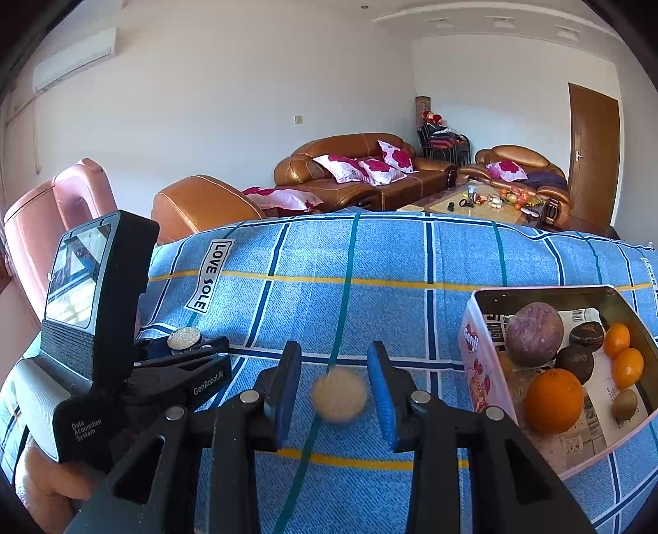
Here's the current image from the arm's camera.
Along the viewing direction, how far away is the blue checked cloth at [411, 263], in centimeters? Round it.
23 centimetres
Camera distance of the surface at [231, 152], in centimeters? Round it.
192 centimetres
Which is further into the scene, the open tin at [472, 353] or the surface at [365, 329]?
the surface at [365, 329]
Estimate how far the open tin at [472, 353] lies from the blue checked cloth at [411, 263] in the physical scene. (Unit: centimeters) Round it.
11 centimetres
From the camera, how far is the surface at [450, 316], in centimeters? Round it.
21 centimetres
From the surface at [281, 333], how far is the surface at [450, 316], in centimeters? Round it.
15 centimetres
